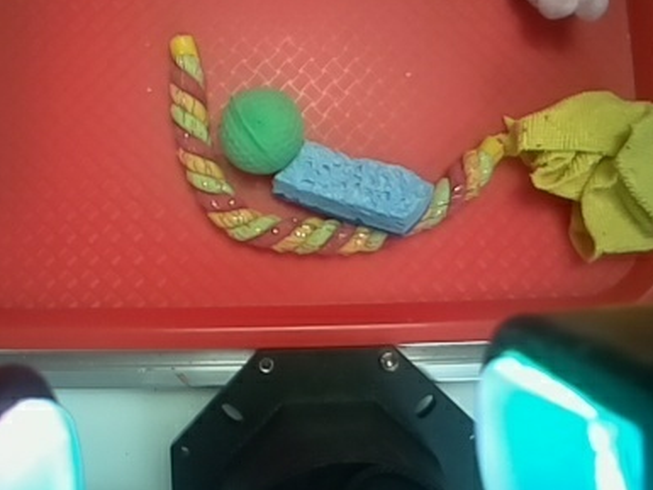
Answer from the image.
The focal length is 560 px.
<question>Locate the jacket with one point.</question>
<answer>The camera can't see the jacket from here.</answer>
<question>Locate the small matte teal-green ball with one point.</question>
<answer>262,131</answer>
